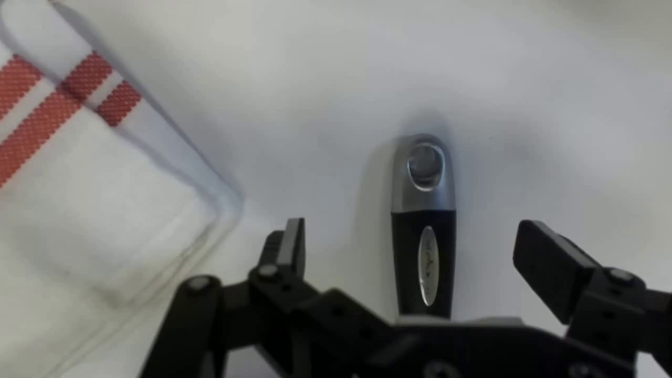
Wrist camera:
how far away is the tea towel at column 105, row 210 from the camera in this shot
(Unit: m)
about 0.164 metres
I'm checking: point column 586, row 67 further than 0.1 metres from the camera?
yes
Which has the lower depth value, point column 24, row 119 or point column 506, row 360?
point column 506, row 360
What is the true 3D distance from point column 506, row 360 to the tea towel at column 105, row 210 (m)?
about 0.160 metres
